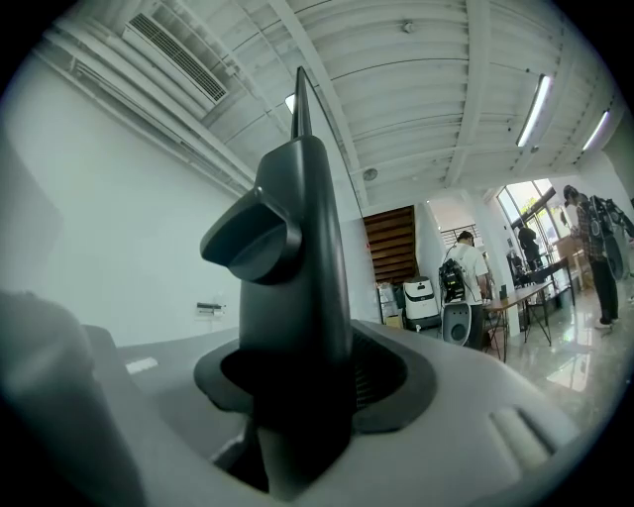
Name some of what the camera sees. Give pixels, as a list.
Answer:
- round black knob (248,244)

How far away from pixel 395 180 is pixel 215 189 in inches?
103.64

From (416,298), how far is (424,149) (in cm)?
248.6

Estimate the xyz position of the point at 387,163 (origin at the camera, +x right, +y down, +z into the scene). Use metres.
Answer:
(0.914, -1.093, 1.626)

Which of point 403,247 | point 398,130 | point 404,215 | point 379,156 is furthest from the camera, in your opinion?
point 403,247

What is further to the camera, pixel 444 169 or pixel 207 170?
pixel 444 169

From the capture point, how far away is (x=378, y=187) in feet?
7.526

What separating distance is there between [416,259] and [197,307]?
426.0 cm

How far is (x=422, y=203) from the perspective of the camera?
2361 millimetres

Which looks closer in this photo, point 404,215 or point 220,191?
point 220,191

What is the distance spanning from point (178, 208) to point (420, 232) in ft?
12.691

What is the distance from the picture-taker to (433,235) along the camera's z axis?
2172mm

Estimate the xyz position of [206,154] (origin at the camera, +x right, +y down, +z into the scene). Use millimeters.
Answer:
(-1136, -998, 1199)

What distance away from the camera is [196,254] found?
1.229 m

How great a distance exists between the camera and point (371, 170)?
1585mm

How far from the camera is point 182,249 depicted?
1110mm

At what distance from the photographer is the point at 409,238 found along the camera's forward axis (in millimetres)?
3047

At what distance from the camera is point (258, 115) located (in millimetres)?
1145
